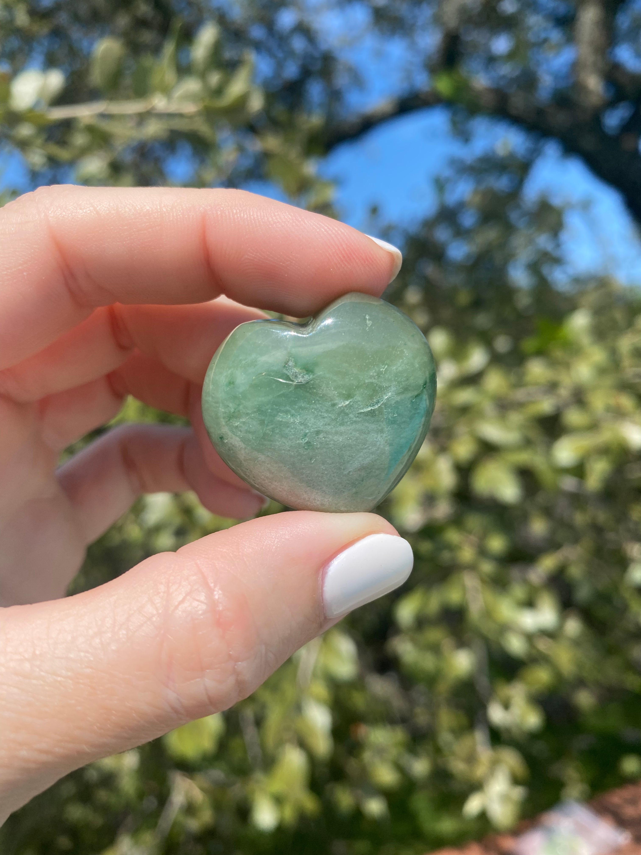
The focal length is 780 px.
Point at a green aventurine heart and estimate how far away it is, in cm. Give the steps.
Pixel: (322, 404)
Edge pixels: (209, 437), (435, 372)
Size in the image = sqrt((435 - 209)**2 + (437 - 372)**2) = 235 px
True size ~ 3.1 cm
Distance = focal length * true size / size in the image = 780 * 3.1 / 235 = 10.3 cm
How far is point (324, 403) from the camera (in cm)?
10.1
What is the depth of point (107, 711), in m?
0.092
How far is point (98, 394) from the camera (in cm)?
14.9
